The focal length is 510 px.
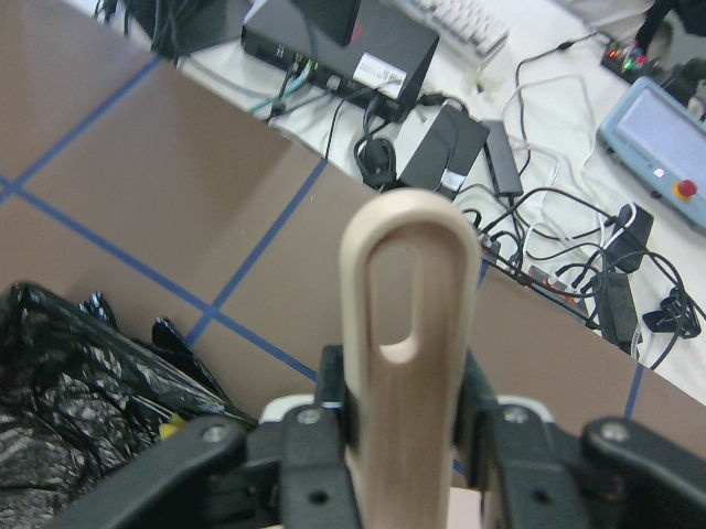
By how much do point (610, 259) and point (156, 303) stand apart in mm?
677

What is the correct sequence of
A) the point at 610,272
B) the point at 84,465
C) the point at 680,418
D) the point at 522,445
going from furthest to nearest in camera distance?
1. the point at 610,272
2. the point at 680,418
3. the point at 84,465
4. the point at 522,445

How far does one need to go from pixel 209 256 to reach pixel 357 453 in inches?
18.42

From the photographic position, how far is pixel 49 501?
419 millimetres

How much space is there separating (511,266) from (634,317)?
0.673 ft

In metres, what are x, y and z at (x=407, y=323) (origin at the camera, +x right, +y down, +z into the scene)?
(0.059, 0.072, 0.611)

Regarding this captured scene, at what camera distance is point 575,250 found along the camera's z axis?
2.708 ft

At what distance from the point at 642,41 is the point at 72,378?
1199mm

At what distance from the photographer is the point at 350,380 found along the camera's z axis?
136 millimetres

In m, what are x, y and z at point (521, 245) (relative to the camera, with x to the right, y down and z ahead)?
(0.254, -0.028, 0.793)

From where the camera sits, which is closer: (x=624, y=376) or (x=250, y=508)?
(x=250, y=508)

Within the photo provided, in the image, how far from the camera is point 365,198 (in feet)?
2.23

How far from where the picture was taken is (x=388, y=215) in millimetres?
118

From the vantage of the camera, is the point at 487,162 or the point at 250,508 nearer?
the point at 250,508

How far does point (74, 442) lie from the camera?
1.437ft

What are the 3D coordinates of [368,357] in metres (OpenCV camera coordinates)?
(0.003, 0.025, 0.135)

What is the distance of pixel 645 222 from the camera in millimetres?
870

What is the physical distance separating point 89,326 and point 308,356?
0.714ft

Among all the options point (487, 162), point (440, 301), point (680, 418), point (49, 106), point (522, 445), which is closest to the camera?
point (522, 445)

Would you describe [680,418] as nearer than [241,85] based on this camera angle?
Yes

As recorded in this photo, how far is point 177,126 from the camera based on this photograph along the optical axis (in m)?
0.65

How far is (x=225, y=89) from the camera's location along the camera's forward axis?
2.567 feet

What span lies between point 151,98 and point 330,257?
0.31 metres
